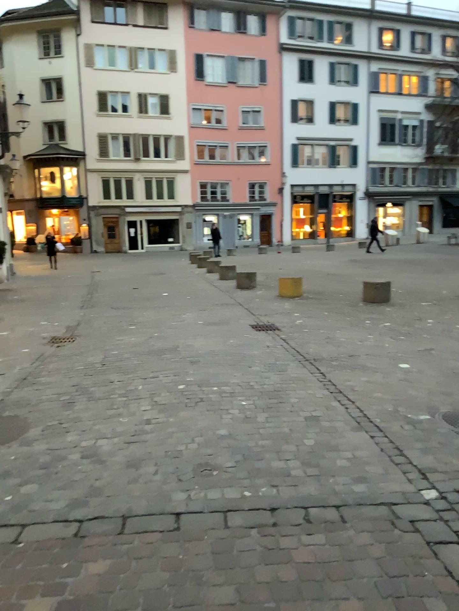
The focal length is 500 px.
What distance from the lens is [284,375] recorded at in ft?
15.6

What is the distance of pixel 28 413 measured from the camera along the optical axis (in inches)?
159

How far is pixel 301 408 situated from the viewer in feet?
12.7

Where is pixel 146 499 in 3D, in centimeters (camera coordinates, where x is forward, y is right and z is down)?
(260, -43, 103)

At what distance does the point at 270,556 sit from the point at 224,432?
4.48ft

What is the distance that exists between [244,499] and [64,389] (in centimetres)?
256

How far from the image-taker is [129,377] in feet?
15.8

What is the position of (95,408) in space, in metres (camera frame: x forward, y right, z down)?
(4.03, -1.06, 0.87)

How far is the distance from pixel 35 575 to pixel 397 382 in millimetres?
3311

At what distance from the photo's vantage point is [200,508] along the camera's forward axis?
8.17ft

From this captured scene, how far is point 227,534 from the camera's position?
2262mm

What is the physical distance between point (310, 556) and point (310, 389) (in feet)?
7.53

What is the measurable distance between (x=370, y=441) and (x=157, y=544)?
1.60 m

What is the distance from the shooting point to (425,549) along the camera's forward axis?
2.13 m

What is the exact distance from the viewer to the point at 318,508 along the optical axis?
8.07 ft

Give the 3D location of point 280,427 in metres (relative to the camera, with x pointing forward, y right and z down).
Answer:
(3.51, 0.36, 0.90)

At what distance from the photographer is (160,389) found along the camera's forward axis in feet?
14.6

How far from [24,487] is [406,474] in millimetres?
2119
